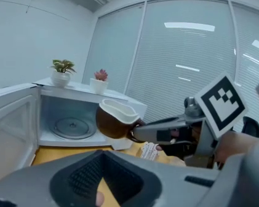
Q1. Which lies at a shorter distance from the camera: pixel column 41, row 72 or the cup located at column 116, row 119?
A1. the cup located at column 116, row 119

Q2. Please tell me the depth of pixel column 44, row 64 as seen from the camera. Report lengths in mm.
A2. 1133 mm

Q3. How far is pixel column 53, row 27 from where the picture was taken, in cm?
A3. 105.6 cm

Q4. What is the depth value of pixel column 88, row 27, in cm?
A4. 154.3 cm

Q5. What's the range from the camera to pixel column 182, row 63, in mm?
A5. 883 mm

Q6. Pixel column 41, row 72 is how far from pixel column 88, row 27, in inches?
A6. 54.6 in

